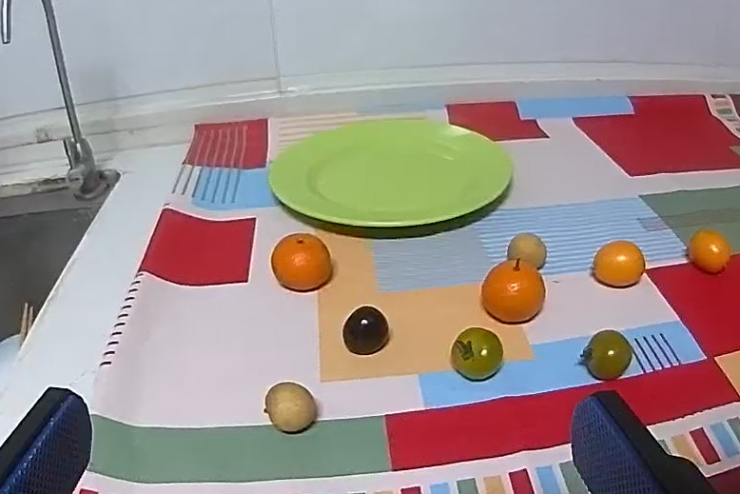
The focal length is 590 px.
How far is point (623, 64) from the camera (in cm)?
65.2
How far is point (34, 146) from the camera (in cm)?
66.0
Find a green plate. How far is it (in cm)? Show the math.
Position in the image: (382, 171)
Opposite edges: (268, 173), (512, 173)
Span in pixels = 512 - 268 = 244 px
True span ≈ 21.7 cm
Distance = focal length * true span / span in pixels = 590 * 21.7 / 244 = 52.5 cm
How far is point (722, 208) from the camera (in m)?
0.45
